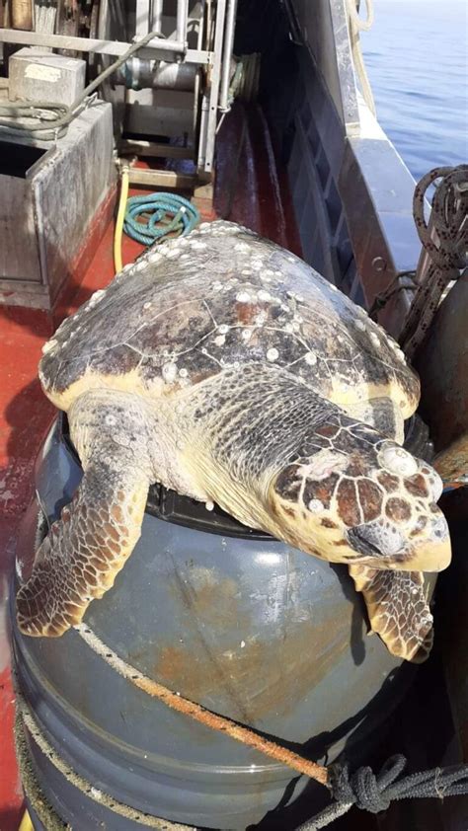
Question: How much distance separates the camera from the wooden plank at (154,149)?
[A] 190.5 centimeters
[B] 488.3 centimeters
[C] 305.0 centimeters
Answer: C

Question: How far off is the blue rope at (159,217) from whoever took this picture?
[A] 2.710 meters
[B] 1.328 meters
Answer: A

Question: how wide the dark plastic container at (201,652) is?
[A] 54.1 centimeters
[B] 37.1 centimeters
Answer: A

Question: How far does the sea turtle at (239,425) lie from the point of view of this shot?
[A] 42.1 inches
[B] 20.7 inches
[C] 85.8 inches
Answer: A

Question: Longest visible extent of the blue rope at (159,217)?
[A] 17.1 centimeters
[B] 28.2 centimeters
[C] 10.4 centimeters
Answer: B

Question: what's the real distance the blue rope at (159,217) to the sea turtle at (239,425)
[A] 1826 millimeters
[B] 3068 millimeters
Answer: A

